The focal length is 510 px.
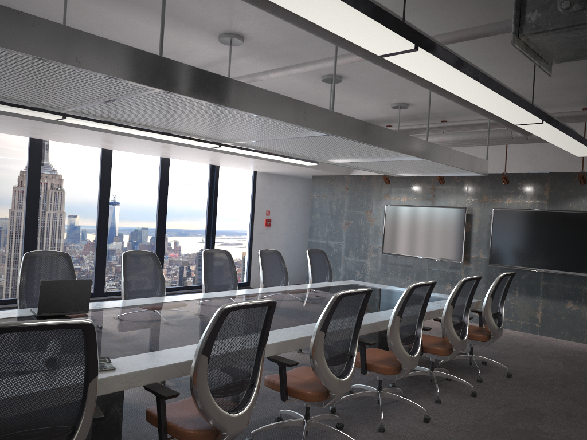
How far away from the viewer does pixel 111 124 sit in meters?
5.45

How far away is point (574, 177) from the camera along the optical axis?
25.1ft

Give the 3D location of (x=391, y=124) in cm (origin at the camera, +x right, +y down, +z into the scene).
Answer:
(173, -169, 896)

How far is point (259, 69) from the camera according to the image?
20.0 feet

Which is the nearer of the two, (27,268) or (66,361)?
(66,361)

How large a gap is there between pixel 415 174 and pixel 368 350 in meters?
3.38

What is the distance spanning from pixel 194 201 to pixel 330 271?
148 inches

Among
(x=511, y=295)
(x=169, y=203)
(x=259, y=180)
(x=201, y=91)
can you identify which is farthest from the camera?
(x=259, y=180)

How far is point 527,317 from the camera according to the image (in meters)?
8.04

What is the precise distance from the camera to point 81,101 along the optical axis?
11.5 feet

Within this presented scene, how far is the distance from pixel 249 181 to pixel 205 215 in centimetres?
134

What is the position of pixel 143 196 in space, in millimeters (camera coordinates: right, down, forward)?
(-2709, -418, 9153)

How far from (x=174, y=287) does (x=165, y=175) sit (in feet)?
7.04

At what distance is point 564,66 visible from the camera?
533 cm

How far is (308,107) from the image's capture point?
12.8 ft

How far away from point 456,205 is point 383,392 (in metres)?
5.34

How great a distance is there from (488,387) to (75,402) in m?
4.29

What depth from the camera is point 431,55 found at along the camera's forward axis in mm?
2578

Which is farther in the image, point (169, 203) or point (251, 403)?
point (169, 203)

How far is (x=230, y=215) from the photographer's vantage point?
34.9ft

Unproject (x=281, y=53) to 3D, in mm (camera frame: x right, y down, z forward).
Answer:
(-132, -1787, 5455)

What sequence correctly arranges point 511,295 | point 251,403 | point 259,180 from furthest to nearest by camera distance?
1. point 259,180
2. point 511,295
3. point 251,403

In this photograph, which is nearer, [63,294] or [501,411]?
[63,294]
